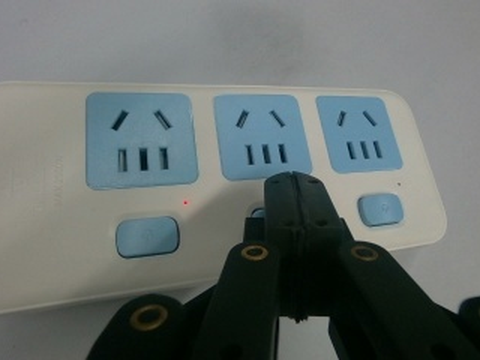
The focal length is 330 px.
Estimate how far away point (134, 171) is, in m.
0.10
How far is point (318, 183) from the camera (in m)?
0.09
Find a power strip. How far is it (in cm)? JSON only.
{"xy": [111, 173], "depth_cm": 10.1}
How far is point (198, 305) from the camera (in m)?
0.07
